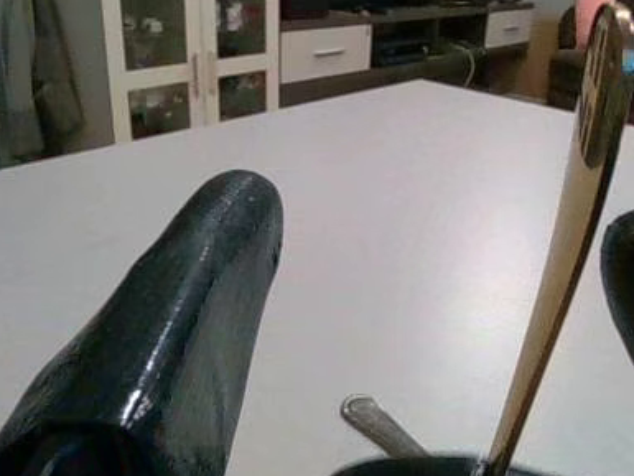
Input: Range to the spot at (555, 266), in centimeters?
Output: 10.4 cm
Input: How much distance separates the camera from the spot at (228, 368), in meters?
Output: 0.082 m
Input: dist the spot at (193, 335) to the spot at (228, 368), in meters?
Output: 0.014 m
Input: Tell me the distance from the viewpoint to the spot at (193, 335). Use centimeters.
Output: 7.0 cm
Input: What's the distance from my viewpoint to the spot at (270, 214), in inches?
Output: 4.1 in
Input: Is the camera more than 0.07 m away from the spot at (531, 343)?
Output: yes
